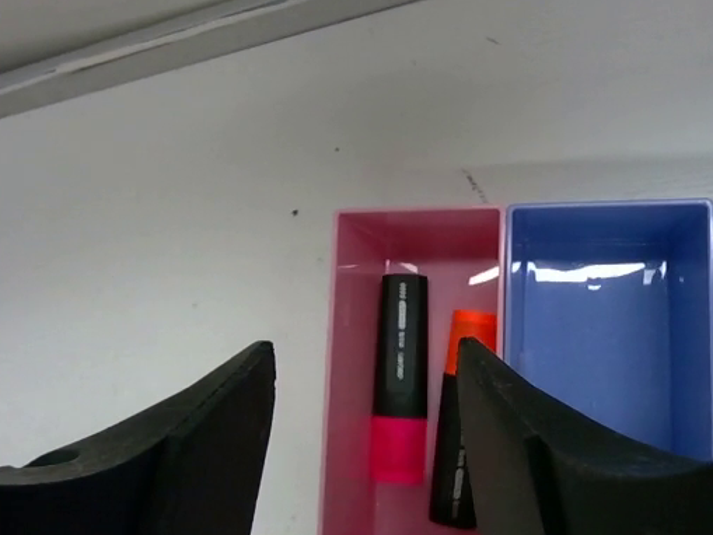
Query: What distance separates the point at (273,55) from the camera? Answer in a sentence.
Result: The point at (273,55) sits about 354 millimeters away.
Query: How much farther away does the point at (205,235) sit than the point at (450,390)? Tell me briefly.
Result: 83 millimeters.
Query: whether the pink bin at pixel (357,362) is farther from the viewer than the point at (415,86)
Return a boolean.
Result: False
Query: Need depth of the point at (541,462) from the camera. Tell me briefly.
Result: 69 millimeters.
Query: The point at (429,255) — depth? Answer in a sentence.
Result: The point at (429,255) sits about 289 millimeters away.
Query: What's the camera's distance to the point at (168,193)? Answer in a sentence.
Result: That's 365 millimeters.
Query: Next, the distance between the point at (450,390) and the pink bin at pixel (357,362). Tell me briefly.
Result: About 48 millimeters apart.
